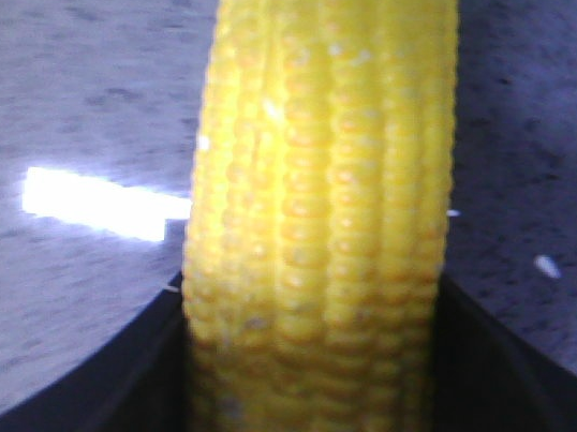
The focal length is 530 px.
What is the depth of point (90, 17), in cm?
15.0
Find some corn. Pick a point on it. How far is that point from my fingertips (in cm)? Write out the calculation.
Where the fingertips would meet: pixel (311, 307), depth ≈ 11.7 cm
Corn: pixel (314, 247), depth ≈ 8.0 cm
Forward = object depth - fingertip depth = 8.0 - 11.7 = -3.7 cm
Right of the fingertips ≈ 0.0 cm
Down from the fingertips ≈ -1.9 cm
Distance = sqrt(forward^2 + right^2 + down^2) = sqrt((-3.7)^2 + 0.0^2 + (-1.9)^2) = 4.2 cm
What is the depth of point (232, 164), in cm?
8.6
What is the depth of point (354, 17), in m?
0.083
